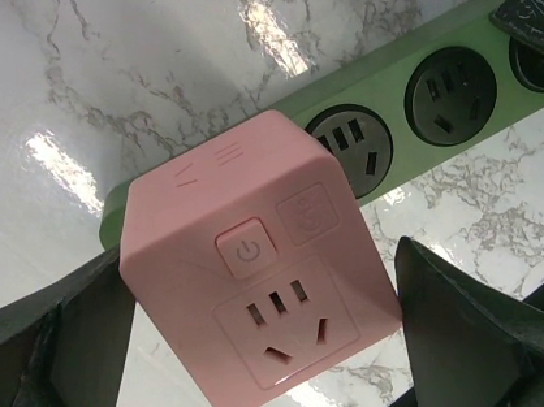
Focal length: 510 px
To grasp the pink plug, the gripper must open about 2.3 inches.
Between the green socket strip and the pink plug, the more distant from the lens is the green socket strip.
